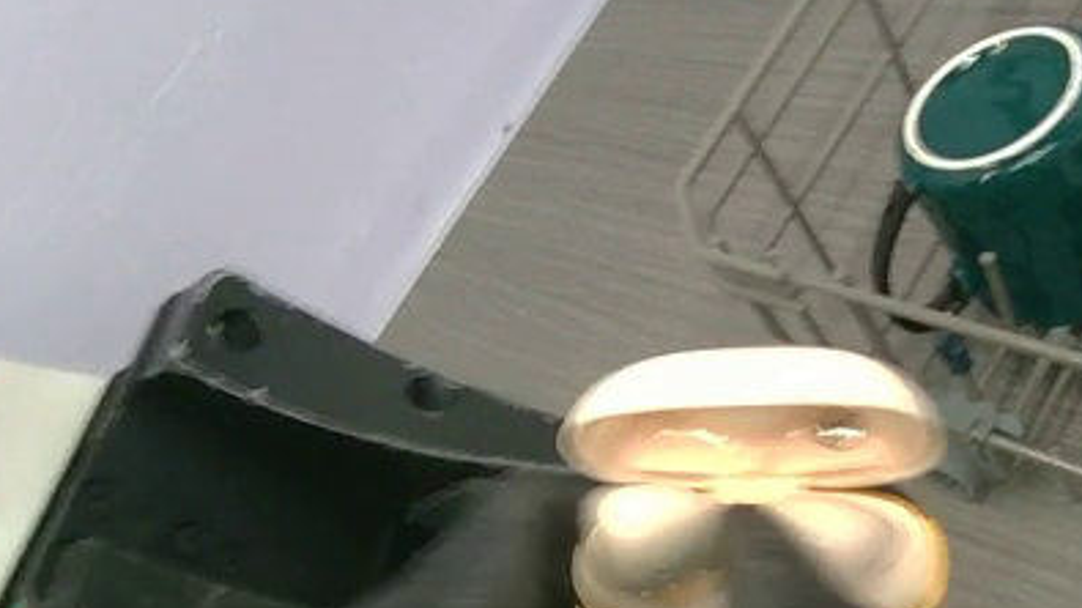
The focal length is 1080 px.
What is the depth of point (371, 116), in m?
0.721
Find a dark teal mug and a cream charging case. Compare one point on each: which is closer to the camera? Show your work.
Dark teal mug: at (1028, 157), depth ~ 36.6 cm
Cream charging case: at (790, 431), depth ~ 14.9 cm
Compare the depths: 14.9 < 36.6
Answer: cream charging case
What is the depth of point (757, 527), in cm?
13.6
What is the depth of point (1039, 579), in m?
0.420
